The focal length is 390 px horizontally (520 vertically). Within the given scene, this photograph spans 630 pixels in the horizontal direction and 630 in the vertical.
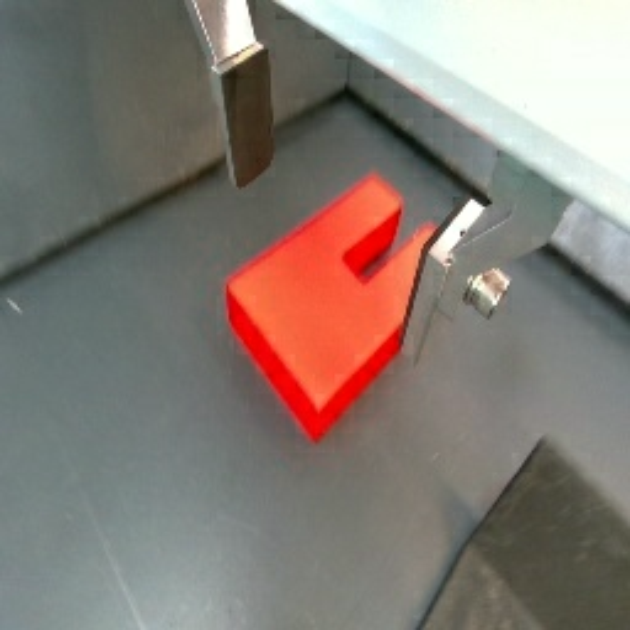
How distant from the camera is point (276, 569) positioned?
14.1 centimetres

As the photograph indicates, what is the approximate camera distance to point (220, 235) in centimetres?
22.0

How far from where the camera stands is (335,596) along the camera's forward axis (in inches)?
5.44

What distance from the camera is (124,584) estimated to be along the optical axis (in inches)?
5.29

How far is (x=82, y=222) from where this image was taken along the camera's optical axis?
0.20 metres

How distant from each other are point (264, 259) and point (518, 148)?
130 millimetres

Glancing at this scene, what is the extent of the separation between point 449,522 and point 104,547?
5.21 inches

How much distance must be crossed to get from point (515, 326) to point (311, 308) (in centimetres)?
11.7

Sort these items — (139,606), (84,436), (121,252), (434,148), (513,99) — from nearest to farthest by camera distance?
(513,99), (139,606), (84,436), (121,252), (434,148)

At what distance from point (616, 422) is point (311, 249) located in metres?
0.16

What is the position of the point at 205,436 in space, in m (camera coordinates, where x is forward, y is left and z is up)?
(0.162, 0.043, -0.039)

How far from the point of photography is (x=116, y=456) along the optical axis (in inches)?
6.11

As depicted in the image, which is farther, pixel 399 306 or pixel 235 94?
pixel 399 306

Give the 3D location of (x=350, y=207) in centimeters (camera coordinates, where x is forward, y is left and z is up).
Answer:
(20.4, -2.3, 4.3)

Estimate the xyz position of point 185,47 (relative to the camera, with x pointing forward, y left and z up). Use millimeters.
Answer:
(225, 72, 118)

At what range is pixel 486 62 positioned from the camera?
6.3 cm

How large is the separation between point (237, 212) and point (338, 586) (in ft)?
0.52

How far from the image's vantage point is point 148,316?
0.621 feet

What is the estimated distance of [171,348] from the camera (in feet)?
0.60

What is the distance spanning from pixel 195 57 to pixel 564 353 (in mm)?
243

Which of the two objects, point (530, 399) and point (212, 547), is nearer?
point (212, 547)

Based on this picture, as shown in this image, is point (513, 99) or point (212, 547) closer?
point (513, 99)

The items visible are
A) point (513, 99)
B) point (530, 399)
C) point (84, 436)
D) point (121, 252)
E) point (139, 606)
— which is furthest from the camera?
point (121, 252)
